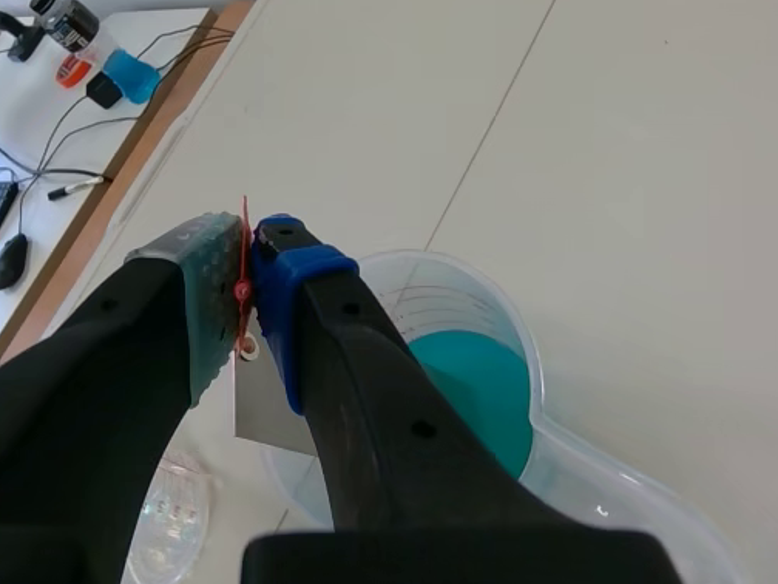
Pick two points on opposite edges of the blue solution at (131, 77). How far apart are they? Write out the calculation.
True span: about 8.4 cm
Edge pixels: (107, 63), (153, 91)
Span in the image = sqrt((153 - 107)^2 + (91 - 63)^2) = 54 px
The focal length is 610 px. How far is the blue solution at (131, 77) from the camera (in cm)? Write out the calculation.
Distance = focal length * true span / span in the image = 610 * 8.4 / 54 = 94.9 cm
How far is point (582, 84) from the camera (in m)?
0.30
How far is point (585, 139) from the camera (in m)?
0.29
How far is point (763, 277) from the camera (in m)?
0.22
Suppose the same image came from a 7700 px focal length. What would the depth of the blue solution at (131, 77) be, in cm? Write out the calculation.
Distance = focal length * true span / span in the image = 7700 * 8.4 / 54 = 1197.8 cm
